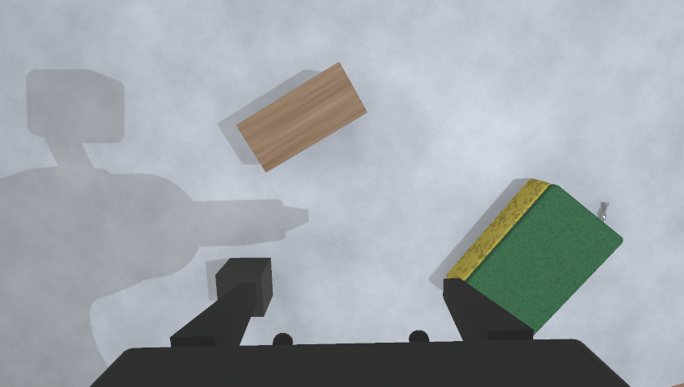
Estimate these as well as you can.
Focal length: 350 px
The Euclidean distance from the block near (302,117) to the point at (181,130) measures 0.11 m.
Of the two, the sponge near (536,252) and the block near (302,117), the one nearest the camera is the block.
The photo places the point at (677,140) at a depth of 0.26 m.
